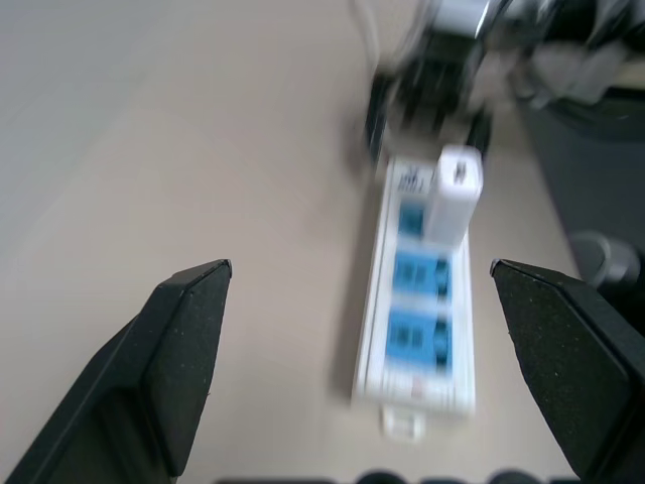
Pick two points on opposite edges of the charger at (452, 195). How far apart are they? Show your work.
Real size ≈ 2.2 cm
Opposite edges: (434, 192), (476, 200)
Apparent size = √((476 − 434)² + (200 − 192)²) = 43 px
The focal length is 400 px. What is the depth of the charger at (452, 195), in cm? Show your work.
Depth = focal length × real size / apparent size = 400 × 2.2 / 43 = 20.5 cm
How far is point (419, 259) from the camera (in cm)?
23.3
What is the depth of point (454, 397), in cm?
18.5
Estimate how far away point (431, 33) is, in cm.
28.0
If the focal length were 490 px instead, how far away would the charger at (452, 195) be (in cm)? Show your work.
Depth = focal length × real size / apparent size = 490 × 2.2 / 43 = 25.1 cm
